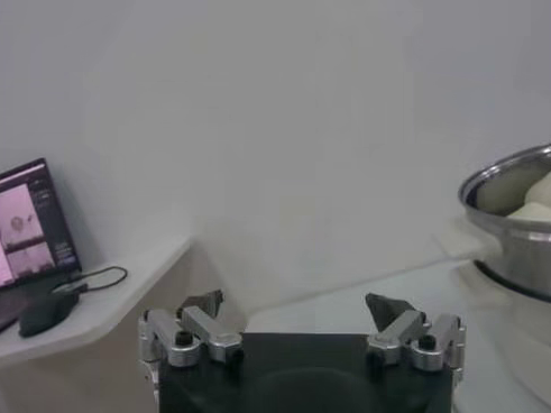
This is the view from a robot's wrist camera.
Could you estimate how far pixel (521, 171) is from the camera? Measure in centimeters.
45.6cm.
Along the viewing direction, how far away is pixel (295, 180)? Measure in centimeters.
72.2cm.
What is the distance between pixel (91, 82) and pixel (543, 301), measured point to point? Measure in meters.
0.792m.
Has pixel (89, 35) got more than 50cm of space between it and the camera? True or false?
True.
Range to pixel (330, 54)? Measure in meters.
0.658m.
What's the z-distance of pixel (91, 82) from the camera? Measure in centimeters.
72.6cm.
